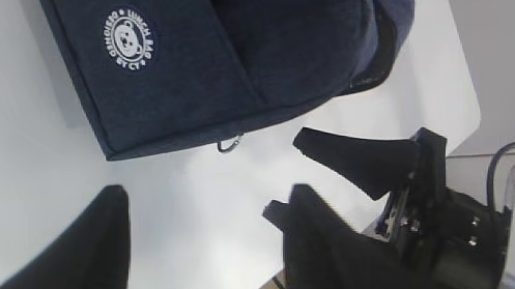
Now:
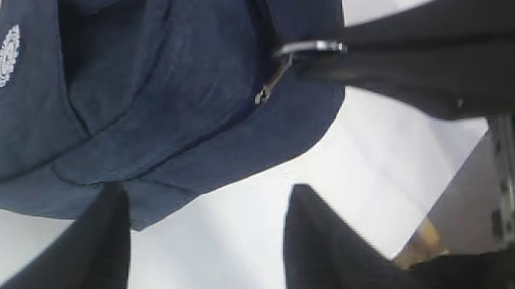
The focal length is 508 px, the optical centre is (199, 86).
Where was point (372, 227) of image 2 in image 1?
hidden
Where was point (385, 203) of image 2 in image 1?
[342, 197]
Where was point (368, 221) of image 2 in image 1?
hidden
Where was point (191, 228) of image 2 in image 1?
[158, 175]
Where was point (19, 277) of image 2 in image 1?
on the gripper
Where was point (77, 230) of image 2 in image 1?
on the gripper
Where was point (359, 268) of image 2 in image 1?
on the gripper
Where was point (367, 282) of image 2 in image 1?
on the gripper
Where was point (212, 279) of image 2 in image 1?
[167, 228]
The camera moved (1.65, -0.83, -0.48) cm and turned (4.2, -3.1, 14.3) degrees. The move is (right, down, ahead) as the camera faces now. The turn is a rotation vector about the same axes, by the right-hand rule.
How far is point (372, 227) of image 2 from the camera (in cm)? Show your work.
Same point in image 1: hidden, so can't triangulate
Depth ≈ 49.5 cm
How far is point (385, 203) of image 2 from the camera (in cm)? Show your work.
Same point in image 1: (342, 197)
Lens distortion: small
Corrected for the turn = (342, 197) rotated by (-4.2, 3.1, -14.3) degrees = (403, 195)
Parallax in x = 403 - 385 = 18 px
Pixels from centre = 403 - 199 = 204 px
Depth = (focal length * move right - pixels from centre * move ahead) / parallax = (508 * 1.65 - 204 * (-0.48)) / 18 = (838.2 - (-97.92)) / 18 = 936.12 / 18 = 52.0 cm
